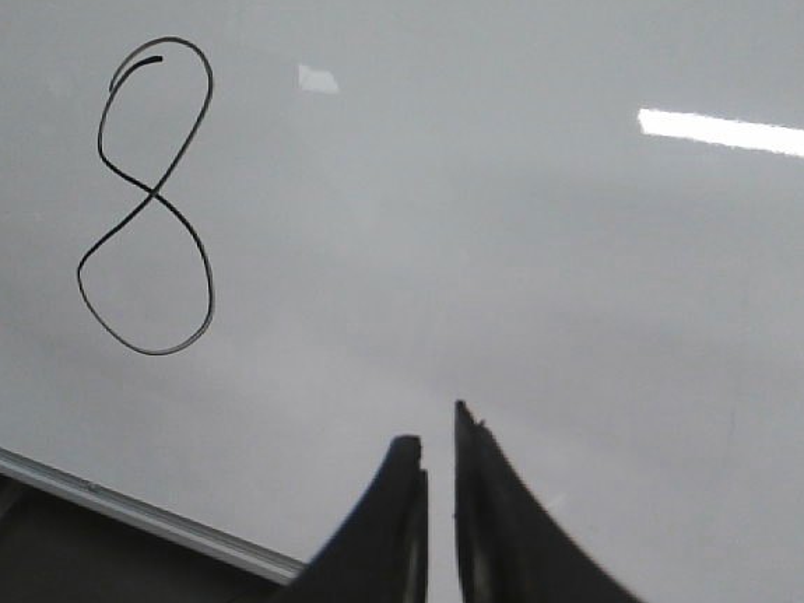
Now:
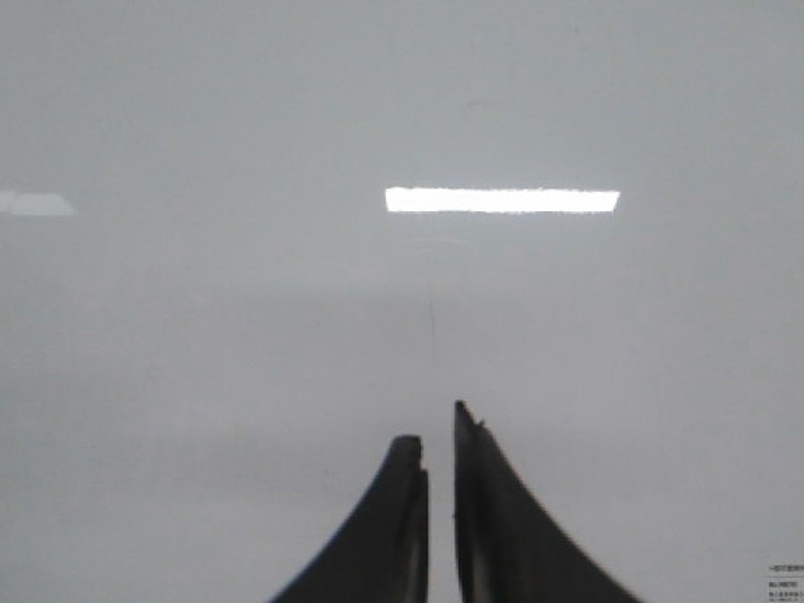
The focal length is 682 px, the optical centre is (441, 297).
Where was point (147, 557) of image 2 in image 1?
hidden
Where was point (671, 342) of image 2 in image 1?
out of view
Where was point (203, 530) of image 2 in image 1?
hidden
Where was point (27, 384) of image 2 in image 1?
[351, 379]
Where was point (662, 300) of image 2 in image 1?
out of view
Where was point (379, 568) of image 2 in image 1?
on the gripper
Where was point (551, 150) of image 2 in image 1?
out of view
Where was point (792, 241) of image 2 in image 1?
out of view
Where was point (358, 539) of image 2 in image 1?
on the gripper
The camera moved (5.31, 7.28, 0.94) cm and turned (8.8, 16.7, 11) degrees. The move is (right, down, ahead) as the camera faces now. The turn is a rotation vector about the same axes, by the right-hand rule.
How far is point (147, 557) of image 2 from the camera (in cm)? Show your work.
In image 1: hidden, so can't triangulate
Depth by eye ~ 30.7 cm
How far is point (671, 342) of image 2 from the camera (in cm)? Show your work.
In image 1: out of view, so can't triangulate
Depth by eye ~ 28.8 cm
